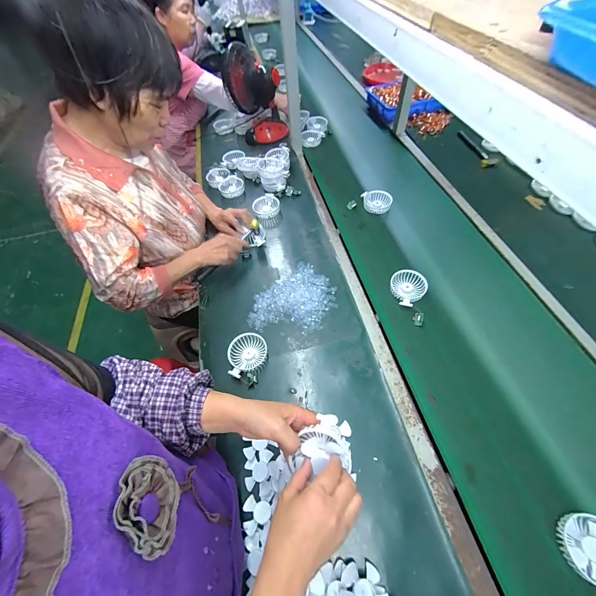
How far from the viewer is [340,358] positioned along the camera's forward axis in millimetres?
642

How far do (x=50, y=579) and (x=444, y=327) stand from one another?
28.08 inches

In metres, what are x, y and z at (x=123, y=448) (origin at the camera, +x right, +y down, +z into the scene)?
(-0.161, 0.138, 0.250)

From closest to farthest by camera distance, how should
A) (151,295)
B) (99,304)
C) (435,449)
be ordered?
1. (435,449)
2. (151,295)
3. (99,304)

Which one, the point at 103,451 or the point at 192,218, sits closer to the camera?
the point at 103,451

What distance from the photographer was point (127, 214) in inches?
24.50

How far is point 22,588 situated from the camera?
5.81 inches

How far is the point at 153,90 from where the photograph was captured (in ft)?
1.731

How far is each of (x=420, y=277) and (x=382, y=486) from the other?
49.2cm

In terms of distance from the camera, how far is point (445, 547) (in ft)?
1.446

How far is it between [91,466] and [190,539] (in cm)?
14.1

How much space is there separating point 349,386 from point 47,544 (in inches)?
20.20

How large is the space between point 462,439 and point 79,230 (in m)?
0.888

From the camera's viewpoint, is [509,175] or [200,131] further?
[200,131]

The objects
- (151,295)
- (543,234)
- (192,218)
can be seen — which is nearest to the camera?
(151,295)

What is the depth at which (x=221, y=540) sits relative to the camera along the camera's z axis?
34.2cm

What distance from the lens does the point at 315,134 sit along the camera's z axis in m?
1.213

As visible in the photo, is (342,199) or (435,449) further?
(342,199)

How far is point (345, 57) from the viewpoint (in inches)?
81.43

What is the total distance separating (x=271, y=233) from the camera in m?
0.912

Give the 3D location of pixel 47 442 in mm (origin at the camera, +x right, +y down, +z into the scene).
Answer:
(-182, 105, 197)

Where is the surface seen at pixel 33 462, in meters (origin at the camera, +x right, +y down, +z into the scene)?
(-0.171, 0.107, 0.176)

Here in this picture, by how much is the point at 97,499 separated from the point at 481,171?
1352 millimetres
